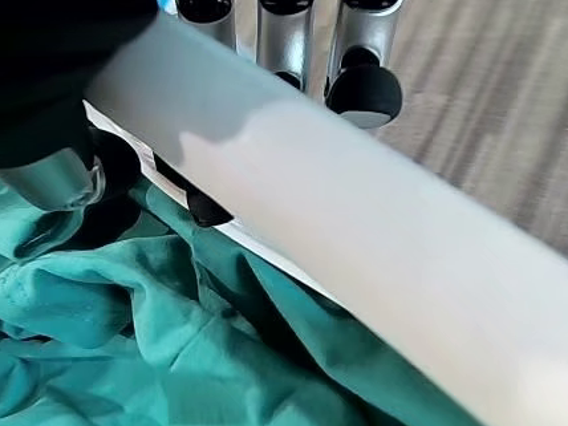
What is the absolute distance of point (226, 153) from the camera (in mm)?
80

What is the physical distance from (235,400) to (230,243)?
52mm

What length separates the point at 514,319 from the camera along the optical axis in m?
0.07

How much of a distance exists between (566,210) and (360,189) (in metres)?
0.73

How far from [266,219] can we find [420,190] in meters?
0.03

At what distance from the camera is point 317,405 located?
13.5 centimetres

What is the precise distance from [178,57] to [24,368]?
0.20 meters

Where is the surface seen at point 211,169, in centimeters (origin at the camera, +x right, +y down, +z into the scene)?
(-1.5, -0.9, 8.3)

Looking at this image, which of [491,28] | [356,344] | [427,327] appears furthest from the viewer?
[491,28]

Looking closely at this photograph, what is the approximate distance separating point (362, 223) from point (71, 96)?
0.05 meters

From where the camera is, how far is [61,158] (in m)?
0.07

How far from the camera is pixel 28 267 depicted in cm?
17.1

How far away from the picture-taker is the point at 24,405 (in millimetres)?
197

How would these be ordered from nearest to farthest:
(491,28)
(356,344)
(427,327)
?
(427,327) < (356,344) < (491,28)

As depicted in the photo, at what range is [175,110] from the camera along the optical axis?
80mm

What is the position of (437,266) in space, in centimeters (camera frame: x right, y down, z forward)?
(2.5, 0.9, 7.3)

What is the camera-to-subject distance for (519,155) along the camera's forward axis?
748mm

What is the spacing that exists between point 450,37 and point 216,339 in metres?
0.95

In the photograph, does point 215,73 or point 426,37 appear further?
point 426,37

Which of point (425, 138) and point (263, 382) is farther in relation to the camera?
point (425, 138)

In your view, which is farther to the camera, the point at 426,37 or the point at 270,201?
the point at 426,37

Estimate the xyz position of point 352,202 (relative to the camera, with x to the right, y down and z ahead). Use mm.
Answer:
(12, -2, 76)

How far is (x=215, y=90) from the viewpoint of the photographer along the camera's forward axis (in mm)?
79
